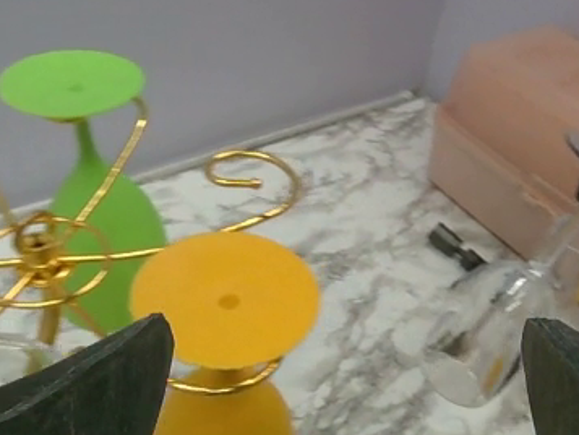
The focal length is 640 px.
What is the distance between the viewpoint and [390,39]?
1.010 m

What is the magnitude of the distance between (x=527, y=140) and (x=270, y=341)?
58.9cm

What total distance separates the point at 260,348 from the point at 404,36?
0.875 m

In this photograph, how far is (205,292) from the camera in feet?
0.869

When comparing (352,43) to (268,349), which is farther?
(352,43)

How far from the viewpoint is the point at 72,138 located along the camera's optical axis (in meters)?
0.784

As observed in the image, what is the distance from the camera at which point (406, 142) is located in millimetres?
989

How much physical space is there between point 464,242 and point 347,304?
206 mm

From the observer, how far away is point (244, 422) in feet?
0.998

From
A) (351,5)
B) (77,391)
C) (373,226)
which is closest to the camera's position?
(77,391)

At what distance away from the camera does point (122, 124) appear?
31.98 inches

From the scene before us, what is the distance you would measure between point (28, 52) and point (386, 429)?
20.58 inches

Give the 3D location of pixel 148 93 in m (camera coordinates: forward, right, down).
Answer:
(0.807, -0.167, -0.149)

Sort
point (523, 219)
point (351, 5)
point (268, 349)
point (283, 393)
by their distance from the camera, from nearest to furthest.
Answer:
point (268, 349), point (283, 393), point (523, 219), point (351, 5)

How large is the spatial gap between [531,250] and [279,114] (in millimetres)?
418

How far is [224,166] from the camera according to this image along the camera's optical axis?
89.2 cm

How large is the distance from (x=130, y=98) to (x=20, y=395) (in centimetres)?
28.8

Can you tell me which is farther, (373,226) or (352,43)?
(352,43)

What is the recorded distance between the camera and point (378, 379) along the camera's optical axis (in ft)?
2.141

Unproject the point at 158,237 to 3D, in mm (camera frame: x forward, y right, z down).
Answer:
(432, -85, 14)

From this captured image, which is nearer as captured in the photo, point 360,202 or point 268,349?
point 268,349

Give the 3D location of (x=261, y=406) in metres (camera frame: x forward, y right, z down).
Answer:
(0.310, -0.013, 0.092)

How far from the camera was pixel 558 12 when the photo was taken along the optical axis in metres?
0.876
